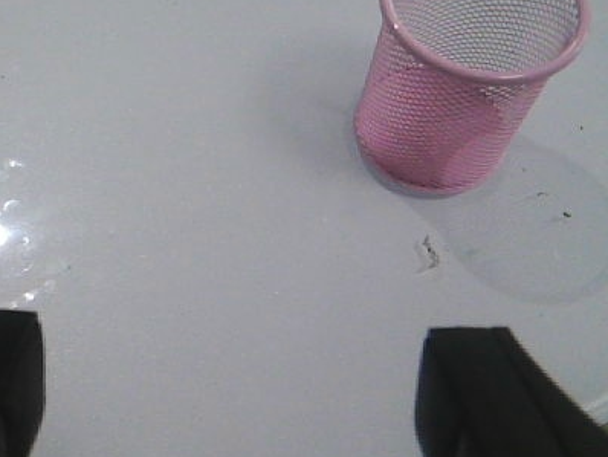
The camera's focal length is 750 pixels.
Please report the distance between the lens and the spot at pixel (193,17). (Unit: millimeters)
436 mm
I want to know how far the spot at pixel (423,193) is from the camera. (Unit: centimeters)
39.3 cm
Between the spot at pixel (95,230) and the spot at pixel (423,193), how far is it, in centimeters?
16.8 cm
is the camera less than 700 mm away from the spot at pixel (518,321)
yes
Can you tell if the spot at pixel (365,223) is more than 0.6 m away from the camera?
no
